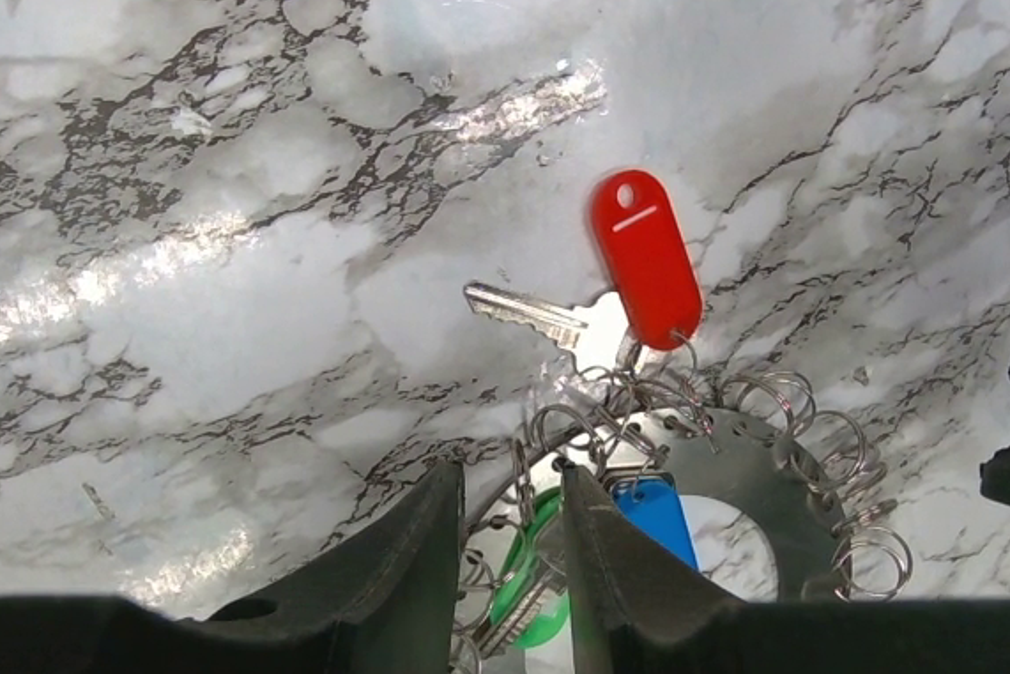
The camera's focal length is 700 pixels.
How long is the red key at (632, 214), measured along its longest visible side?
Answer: 48 millimeters.
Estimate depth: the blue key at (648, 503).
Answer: I'd estimate 193 millimeters.
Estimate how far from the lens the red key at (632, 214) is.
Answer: The red key at (632, 214) sits about 176 millimeters away.
